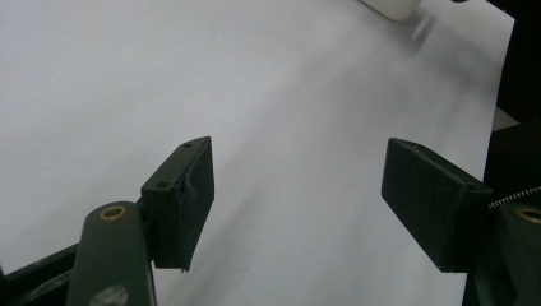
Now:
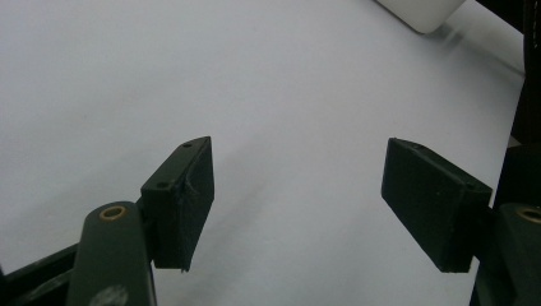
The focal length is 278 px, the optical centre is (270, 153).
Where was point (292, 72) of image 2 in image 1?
[259, 78]
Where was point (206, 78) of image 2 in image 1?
[163, 96]
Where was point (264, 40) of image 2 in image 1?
[226, 46]
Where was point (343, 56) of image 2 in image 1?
[313, 55]
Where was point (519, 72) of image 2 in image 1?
[497, 51]
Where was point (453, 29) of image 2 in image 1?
[427, 14]
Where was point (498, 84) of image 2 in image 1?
[477, 67]
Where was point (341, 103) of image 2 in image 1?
[313, 106]
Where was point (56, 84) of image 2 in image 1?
out of view
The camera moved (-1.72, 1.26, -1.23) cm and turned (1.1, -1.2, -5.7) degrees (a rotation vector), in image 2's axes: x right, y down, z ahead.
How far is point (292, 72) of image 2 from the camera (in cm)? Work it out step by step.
Match in image 1: (259, 78)
Lens distortion: small
With the camera's turn undone = (259, 78) rotated by (-1.1, 1.2, 5.7) degrees = (272, 83)
Shift in x = 272 - 292 = -20 px
Pixels from centre = 272 - 270 = 2 px
Depth = (focal length · move right - pixels from centre · move ahead) / shift = (278 · (-1.72) - 2 · (-1.23)) / (-20) = (-478.16 - (-2.46)) / (-20) = -475.7 / (-20) = 23.8 cm
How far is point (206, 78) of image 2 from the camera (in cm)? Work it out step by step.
Match in image 1: (163, 96)
Lens distortion: small
With the camera's turn undone = (163, 96) rotated by (-1.1, 1.2, 5.7) degrees = (176, 92)
Shift in x = 176 - 206 = -30 px
Pixels from centre = 176 - 270 = -94 px
Depth = (focal length · move right - pixels from centre · move ahead) / shift = (278 · (-1.72) - (-94) · (-1.23)) / (-30) = (-478.16 - 115.62) / (-30) = -593.78 / (-30) = 19.8 cm
